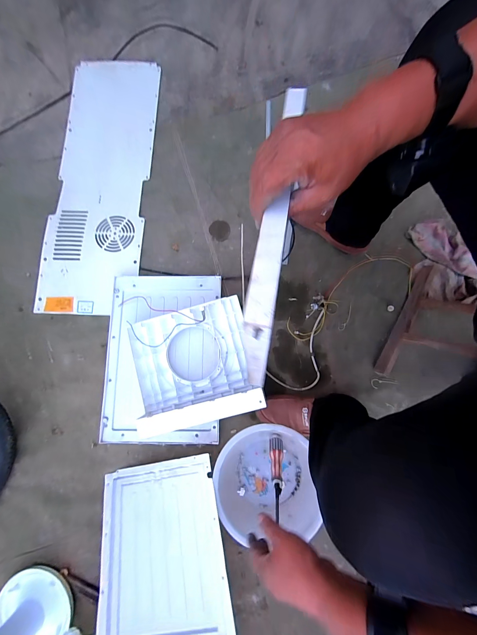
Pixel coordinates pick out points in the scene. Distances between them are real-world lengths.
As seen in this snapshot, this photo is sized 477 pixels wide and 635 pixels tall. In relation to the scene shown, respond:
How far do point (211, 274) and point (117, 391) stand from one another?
1.305 feet

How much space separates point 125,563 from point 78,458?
10.25 inches

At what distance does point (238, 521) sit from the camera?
574 millimetres

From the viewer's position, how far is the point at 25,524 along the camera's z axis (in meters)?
0.62

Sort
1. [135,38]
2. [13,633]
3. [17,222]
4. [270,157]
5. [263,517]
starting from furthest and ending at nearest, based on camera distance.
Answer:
[135,38] > [17,222] > [13,633] > [263,517] > [270,157]

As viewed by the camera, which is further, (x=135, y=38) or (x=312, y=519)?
(x=135, y=38)

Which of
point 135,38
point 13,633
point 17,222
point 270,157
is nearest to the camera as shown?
point 270,157

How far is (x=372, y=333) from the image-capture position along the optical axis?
68.6 centimetres

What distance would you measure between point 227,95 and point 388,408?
1.03m

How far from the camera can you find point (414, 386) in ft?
2.15

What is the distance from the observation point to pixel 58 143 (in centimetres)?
82.3

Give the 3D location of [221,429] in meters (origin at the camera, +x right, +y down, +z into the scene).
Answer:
(-0.044, 0.289, 0.656)

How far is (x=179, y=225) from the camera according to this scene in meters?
0.75

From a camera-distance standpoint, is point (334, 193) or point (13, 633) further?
point (13, 633)

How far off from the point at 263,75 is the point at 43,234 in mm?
849

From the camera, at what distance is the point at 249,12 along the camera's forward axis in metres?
0.83

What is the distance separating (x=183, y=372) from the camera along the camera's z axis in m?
0.65

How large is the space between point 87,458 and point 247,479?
16.13 inches

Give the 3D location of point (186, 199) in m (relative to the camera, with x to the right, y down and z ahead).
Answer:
(-0.158, -0.361, 0.776)

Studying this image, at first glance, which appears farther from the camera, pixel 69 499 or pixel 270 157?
pixel 69 499

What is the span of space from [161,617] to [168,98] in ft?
4.45

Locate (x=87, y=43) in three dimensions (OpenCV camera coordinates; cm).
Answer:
(-54.1, -98.7, 91.7)

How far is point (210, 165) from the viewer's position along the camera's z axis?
80.9 centimetres
